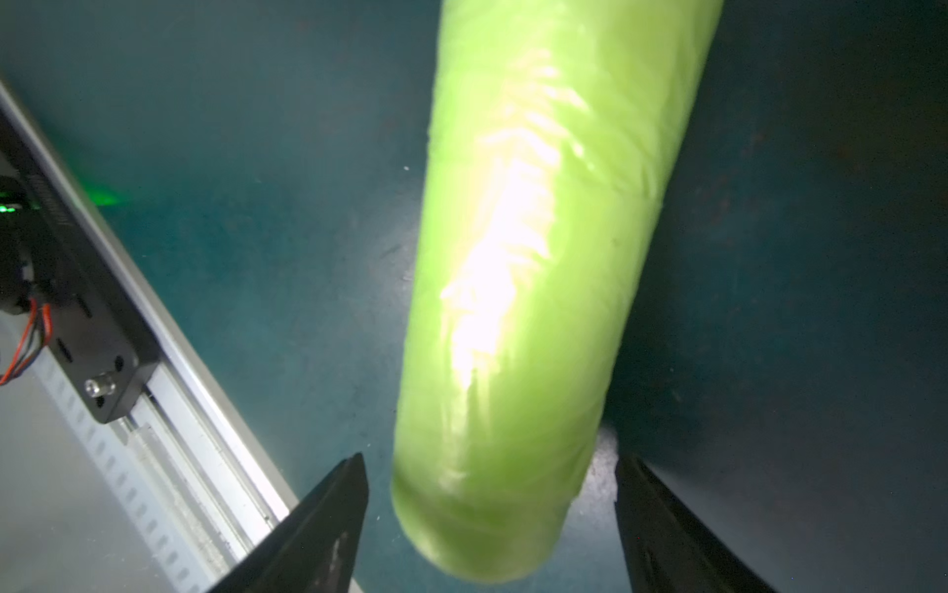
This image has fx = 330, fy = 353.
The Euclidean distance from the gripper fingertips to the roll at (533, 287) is 61 millimetres.
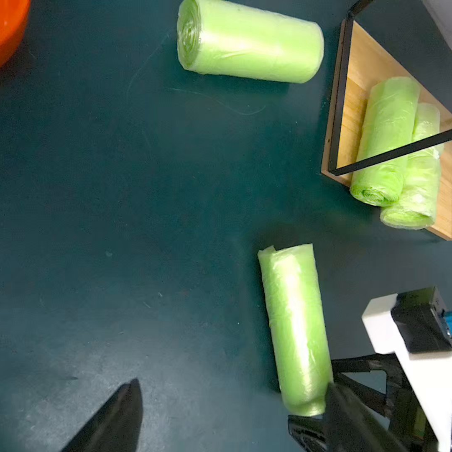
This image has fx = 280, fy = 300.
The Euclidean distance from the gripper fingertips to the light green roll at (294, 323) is 149 millimetres.
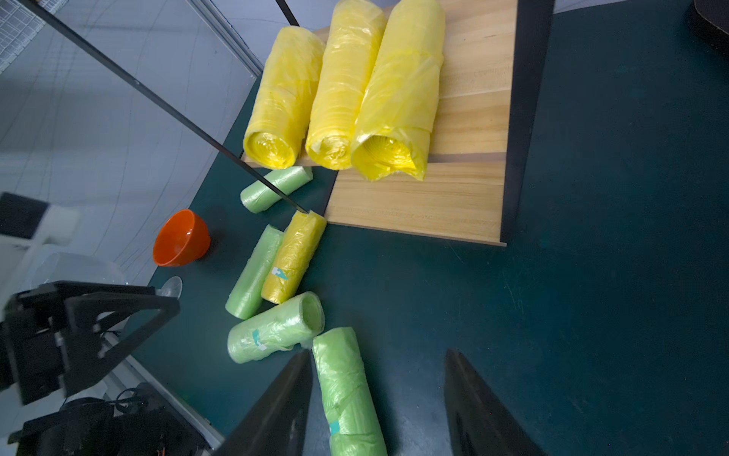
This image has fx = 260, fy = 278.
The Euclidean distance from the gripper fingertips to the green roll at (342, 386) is 217 millimetres.
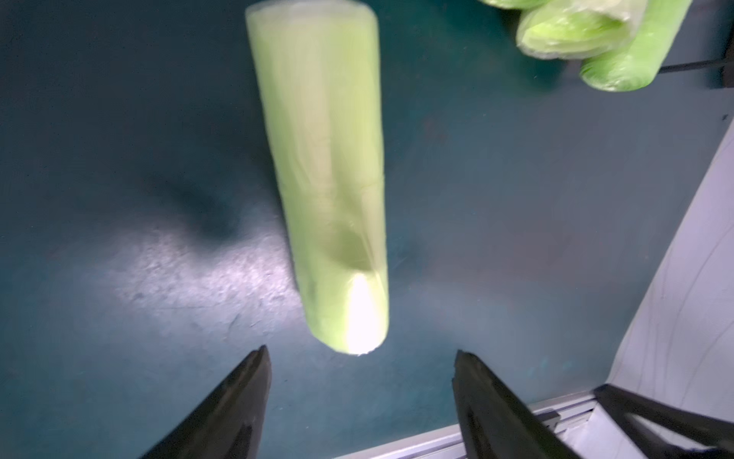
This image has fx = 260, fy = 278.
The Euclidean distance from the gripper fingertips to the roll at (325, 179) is 70 millimetres.
